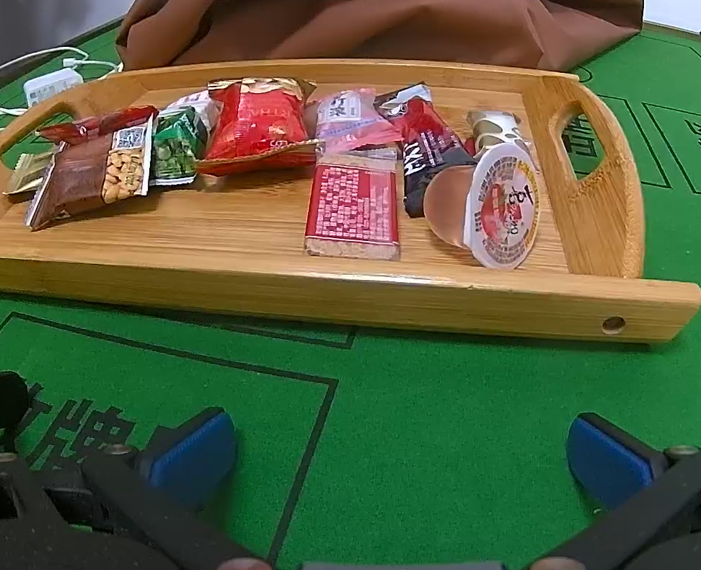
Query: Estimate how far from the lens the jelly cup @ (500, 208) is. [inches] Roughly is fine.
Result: 8 in
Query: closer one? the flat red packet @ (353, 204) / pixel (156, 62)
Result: the flat red packet @ (353, 204)
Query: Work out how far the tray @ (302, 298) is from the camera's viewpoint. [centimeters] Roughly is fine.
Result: 19 cm
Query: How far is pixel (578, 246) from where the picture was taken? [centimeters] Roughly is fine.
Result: 20 cm
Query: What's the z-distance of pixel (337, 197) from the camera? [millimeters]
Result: 222 mm
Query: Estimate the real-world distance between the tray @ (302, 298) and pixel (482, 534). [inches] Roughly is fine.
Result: 4 in
